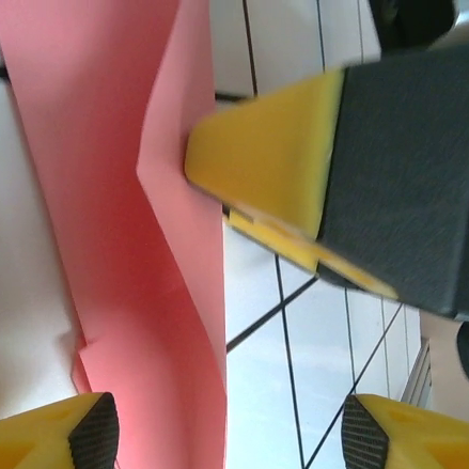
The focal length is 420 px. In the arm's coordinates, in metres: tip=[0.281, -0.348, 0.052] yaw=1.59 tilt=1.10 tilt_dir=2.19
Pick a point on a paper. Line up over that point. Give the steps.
Paper: pixel (110, 75)
Spot straight below the gripper: (98, 387)
Error right in the picture ≈ 0.001 m
Error up in the picture ≈ 0.089 m
Picture right, in the arm's axes = (cos(yaw), sin(yaw)) = (cos(1.59), sin(1.59)) = (-0.019, 1.000)
Picture up, in the arm's axes = (-sin(yaw), cos(yaw)) = (-1.000, -0.019)
Move = error right × picture right + error up × picture up = 0.001 × (-0.019, 1.000) + 0.089 × (-1.000, -0.019) = (-0.089, -0.001) m
Goal = tip + move = (0.281, -0.348) + (-0.089, -0.001) = (0.192, -0.349) m
Distance to move = √((-0.089)² + (-0.001)²) = 0.089 m
Lined up before the move (within 0.02 m)? 0.089 ≥ 0.02, so no
